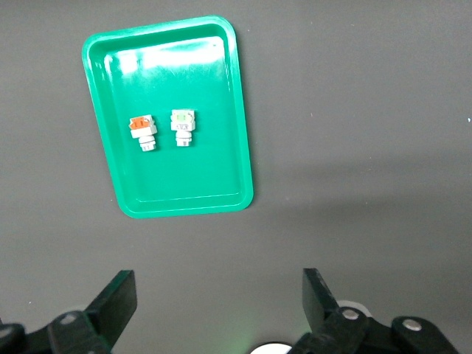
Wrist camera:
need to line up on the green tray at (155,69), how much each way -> Jog 5.4 inches to the left and 8.9 inches up.
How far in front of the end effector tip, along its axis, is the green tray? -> Around 14.2 inches forward.
